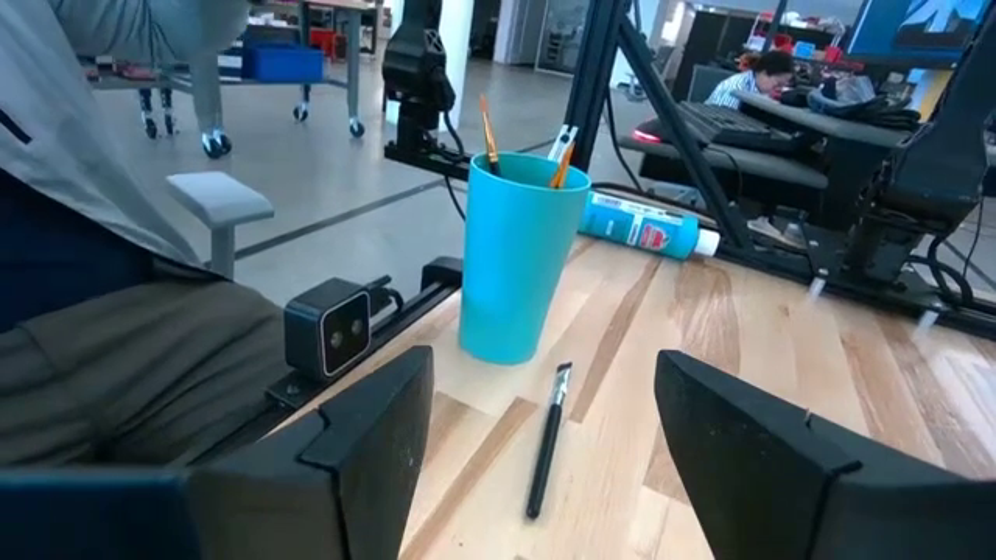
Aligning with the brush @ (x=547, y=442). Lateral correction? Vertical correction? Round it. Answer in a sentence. The sideways and vertical offset from the gripper's axis to the brush @ (x=547, y=442) is 1 inch to the right and 5 inches down.
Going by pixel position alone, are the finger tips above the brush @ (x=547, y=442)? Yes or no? Yes.
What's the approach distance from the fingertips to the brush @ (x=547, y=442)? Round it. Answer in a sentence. Moving straight along its axis, the tool tip reaches the level of the brush @ (x=547, y=442) after 5 inches.
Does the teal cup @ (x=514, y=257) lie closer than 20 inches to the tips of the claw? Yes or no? yes
